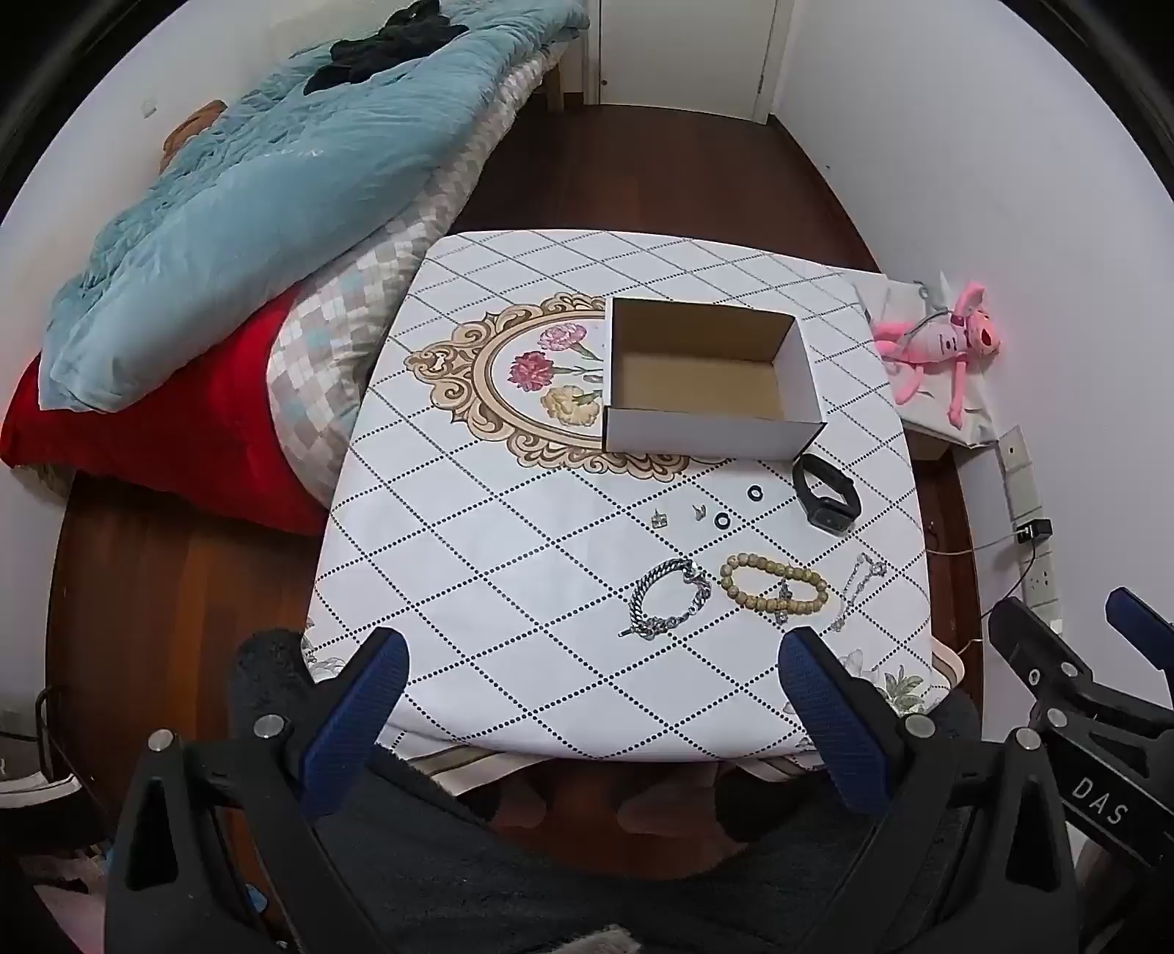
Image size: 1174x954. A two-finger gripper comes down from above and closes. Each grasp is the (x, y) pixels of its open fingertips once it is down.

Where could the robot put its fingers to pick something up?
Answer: [[742, 413], [744, 465]]

